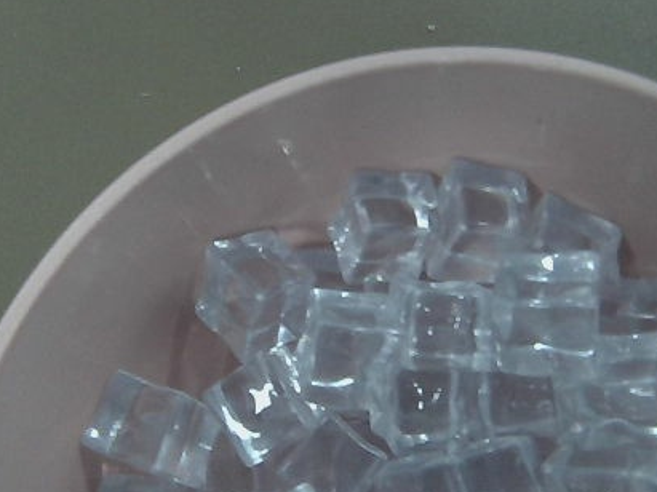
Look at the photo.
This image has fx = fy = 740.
(1) farther from camera: the spot at pixel (563, 26) or the spot at pixel (613, 337)?
Solution: the spot at pixel (563, 26)
(2) Which of the spot at pixel (352, 264) and the spot at pixel (32, 433) is at the front, depth-wise?
Solution: the spot at pixel (32, 433)
(3) Which is the more faraway one, the spot at pixel (270, 452) or the spot at pixel (549, 75)?
Solution: the spot at pixel (270, 452)
(4) Find the depth of the spot at pixel (525, 230).
Solution: approx. 181 millimeters
